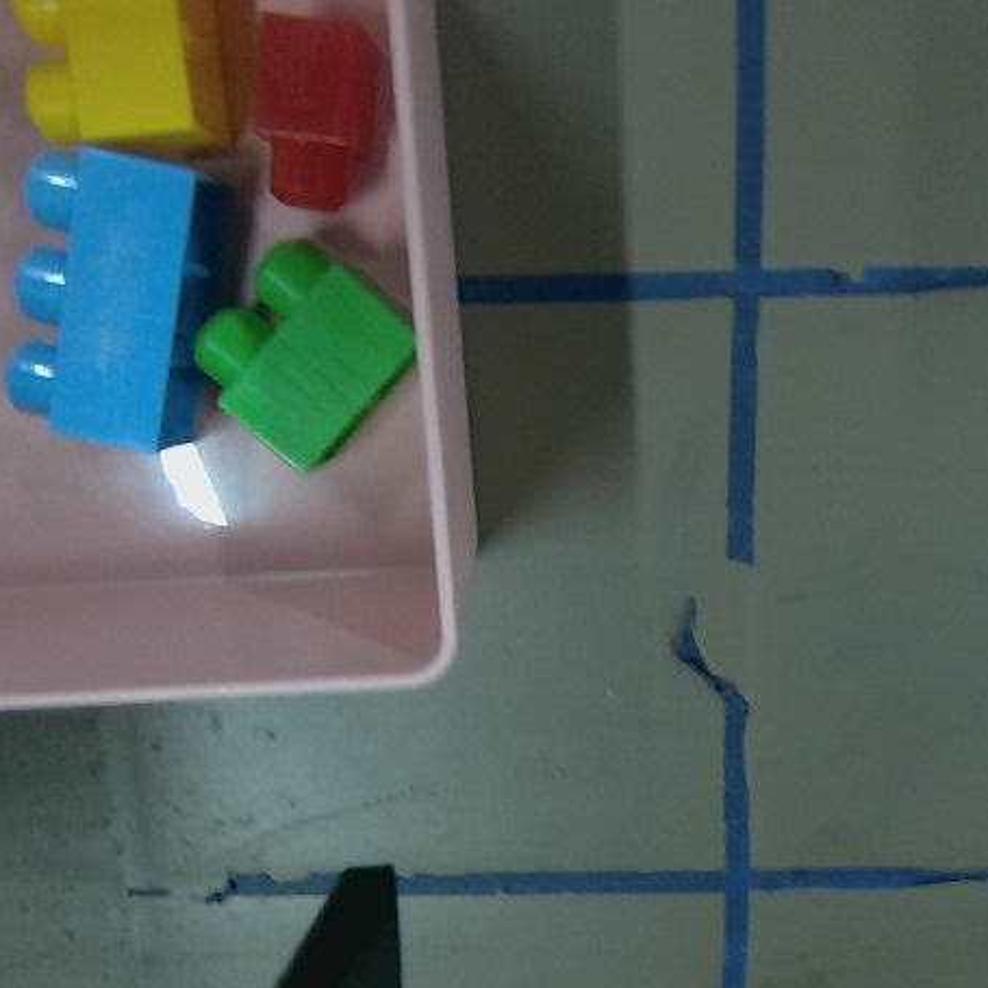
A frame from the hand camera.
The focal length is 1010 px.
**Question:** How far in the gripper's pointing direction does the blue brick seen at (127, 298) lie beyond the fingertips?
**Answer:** 0.179 m.

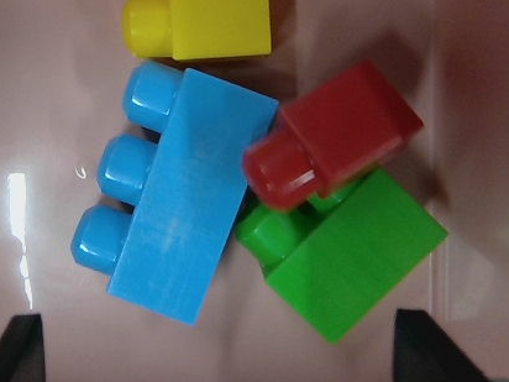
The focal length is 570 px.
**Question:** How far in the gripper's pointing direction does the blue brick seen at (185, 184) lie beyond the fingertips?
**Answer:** 0.061 m.

